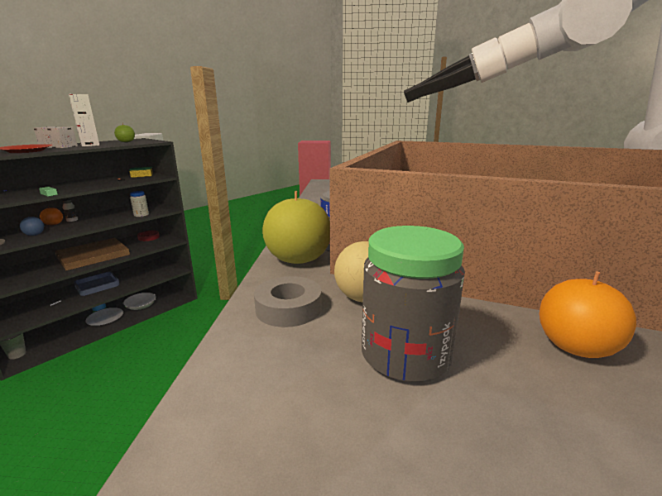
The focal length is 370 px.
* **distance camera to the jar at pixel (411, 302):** 23.3 centimetres.
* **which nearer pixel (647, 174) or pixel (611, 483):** Pixel (611, 483).
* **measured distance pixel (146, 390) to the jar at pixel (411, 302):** 141.9 centimetres.
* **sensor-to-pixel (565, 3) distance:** 52.9 centimetres.
